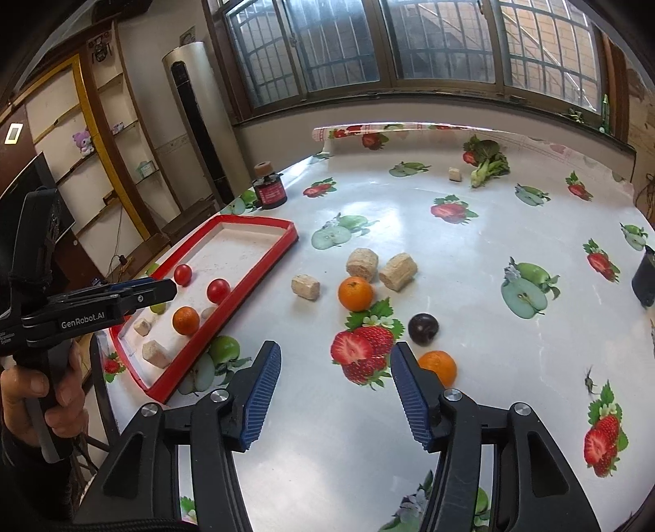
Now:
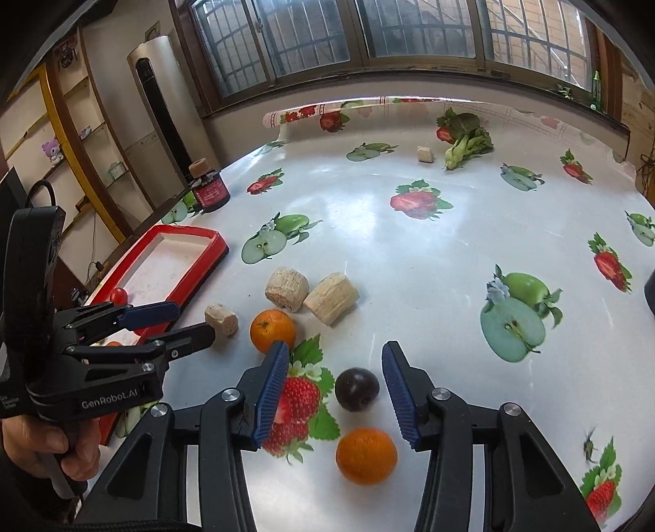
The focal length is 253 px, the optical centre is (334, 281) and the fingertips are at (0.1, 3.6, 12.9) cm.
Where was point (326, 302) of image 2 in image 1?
[396, 272]
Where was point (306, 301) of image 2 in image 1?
[381, 271]
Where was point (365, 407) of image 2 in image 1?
[430, 341]
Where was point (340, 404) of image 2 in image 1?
[412, 339]
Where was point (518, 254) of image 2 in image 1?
[528, 251]
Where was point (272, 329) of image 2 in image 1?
[360, 288]
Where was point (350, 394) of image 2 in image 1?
[420, 330]
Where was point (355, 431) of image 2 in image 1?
[428, 352]
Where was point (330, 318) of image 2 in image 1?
[398, 285]
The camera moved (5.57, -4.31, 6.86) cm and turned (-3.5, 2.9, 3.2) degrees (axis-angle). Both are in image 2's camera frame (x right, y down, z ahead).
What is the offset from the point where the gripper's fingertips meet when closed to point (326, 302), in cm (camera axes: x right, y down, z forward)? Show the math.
In image 1: (396, 272)
Lens distortion: small
Corrected for the turn = (396, 272) rotated by (3.5, -2.9, -3.2) degrees = (382, 254)
Parallax in x = 382 − 326 = 56 px
Pixels from centre = 382 − 334 = 48 px
Depth = (focal length × move right − pixels from centre × move ahead) / parallax = (253 × 5.57 − 48 × 6.86) / 56 = (1409.21 − 329.28) / 56 = 1079.93 / 56 = 19.3 cm
Right of the camera = (x − centre x) × depth / focal length = (326 − 334) × 19.3 / 253 = -0.6 cm
Down from the camera = (y − centre y) × depth / focal length = (302 − 281) × 19.3 / 253 = 1.6 cm
From the fingertips = (right, down, depth) − fingertips = (-0.6, 1.6, 19.3) − (0.1, 3.6, 12.9) = (-0.7, -2.0, 6.4) cm
Between the fingers? no
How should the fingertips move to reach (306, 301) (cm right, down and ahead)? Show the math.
In image 1: (381, 271)
Lens distortion: small
Corrected for the turn = (381, 271) rotated by (3.5, -2.9, -3.2) degrees = (367, 253)
Parallax in x = 367 − 306 = 61 px
Pixels from centre = 367 − 334 = 33 px
Depth = (focal length × move right − pixels from centre × move ahead) / parallax = (253 × 5.57 − 33 × 6.86) / 61 = (1409.21 − 226.38) / 61 = 1182.83 / 61 = 19.4 cm
Right of the camera = (x − centre x) × depth / focal length = (306 − 334) × 19.4 / 253 = -2.1 cm
Down from the camera = (y − centre y) × depth / focal length = (301 − 281) × 19.4 / 253 = 1.5 cm
From the fingertips = (right, down, depth) − fingertips = (-2.1, 1.5, 19.4) − (0.1, 3.6, 12.9) = (-2.2, -2.1, 6.5) cm
Between the fingers? no
